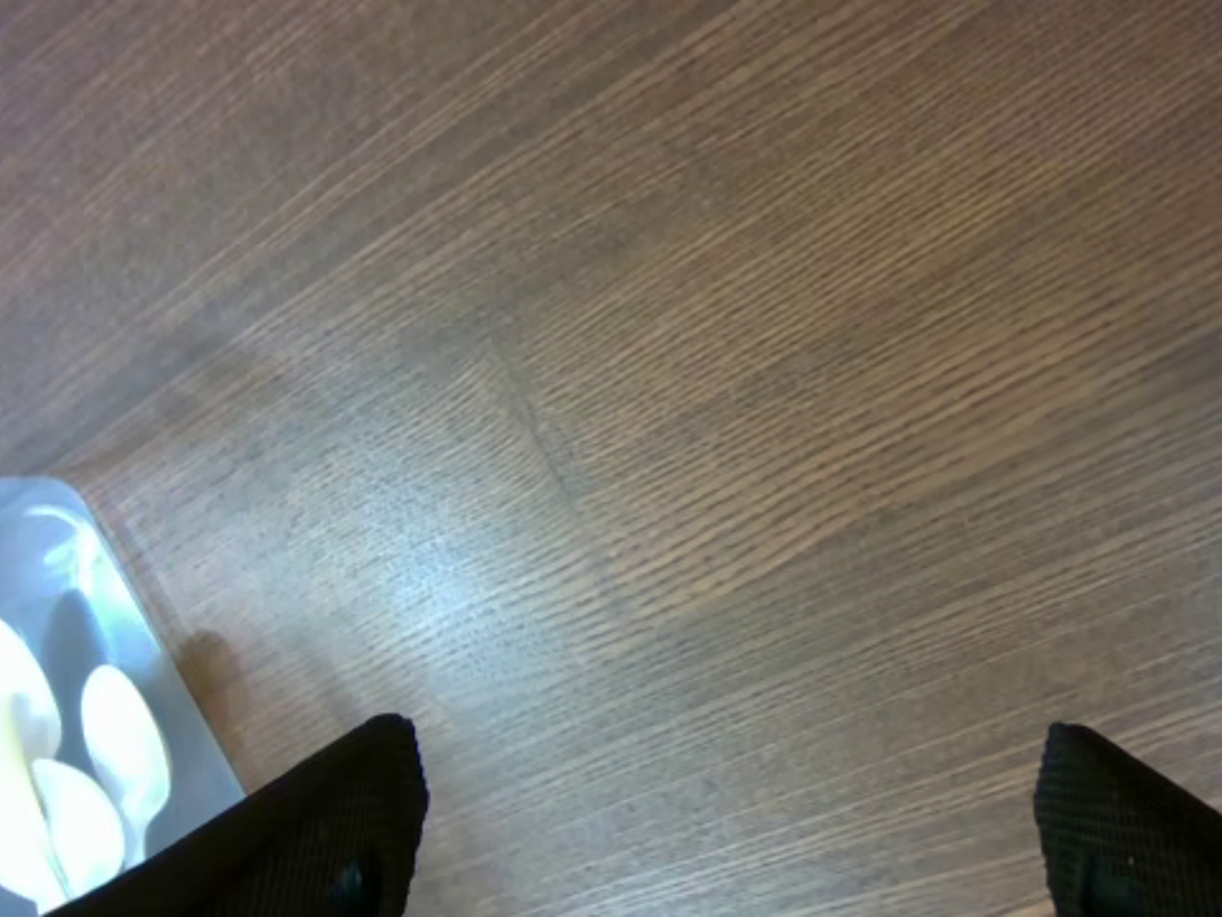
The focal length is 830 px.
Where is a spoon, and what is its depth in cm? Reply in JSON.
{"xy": [115, 717], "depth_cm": 27.5}
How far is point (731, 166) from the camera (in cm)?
22.8
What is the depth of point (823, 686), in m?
0.239
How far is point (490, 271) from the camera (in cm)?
24.7
